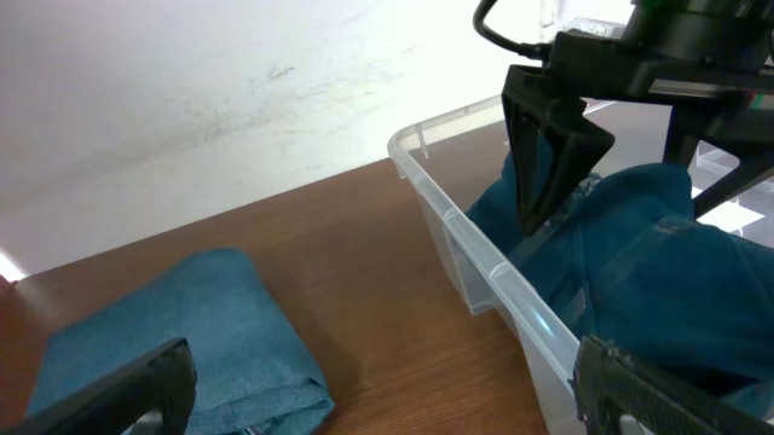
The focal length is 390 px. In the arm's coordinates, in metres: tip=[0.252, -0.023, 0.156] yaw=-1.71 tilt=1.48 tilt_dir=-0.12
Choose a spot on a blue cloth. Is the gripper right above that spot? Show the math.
Blue cloth: at (206, 303)
Spot straight below the gripper: below the image
Error right in the image ≈ -0.191 m
Error up in the image ≈ 0.181 m
Image right, in the arm's axes = (cos(yaw), sin(yaw)) = (cos(-1.71), sin(-1.71)) = (-0.139, -0.990)
Image up, in the arm's axes = (-sin(yaw), cos(yaw)) = (0.990, -0.139)
Move = error right × image right + error up × image up = -0.191 × (-0.139, -0.990) + 0.181 × (0.990, -0.139) = (0.206, 0.164) m
Target = tip + move = (0.252, -0.023) + (0.206, 0.164) = (0.458, 0.141) m
Length of the move = √(0.206² + 0.164²) = 0.263 m
Lined up (within 0.02 m)? 0.263 ≥ 0.02, so no
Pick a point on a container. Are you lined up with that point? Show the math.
Container: at (448, 150)
Spot straight below the gripper: below the image
Error right in the image ≈ 0.037 m
Error up in the image ≈ 0.243 m
Image right, in the arm's axes = (cos(yaw), sin(yaw)) = (cos(-1.71), sin(-1.71)) = (-0.139, -0.990)
Image up, in the arm's axes = (-sin(yaw), cos(yaw)) = (0.990, -0.139)
Move = error right × image right + error up × image up = 0.037 × (-0.139, -0.990) + 0.243 × (0.990, -0.139) = (0.235, -0.070) m
Target = tip + move = (0.252, -0.023) + (0.235, -0.070) = (0.487, -0.093) m
Length of the move = √(0.235² + (-0.070)²) = 0.245 m
Lined up (within 0.02 m)? 0.245 ≥ 0.02, so no
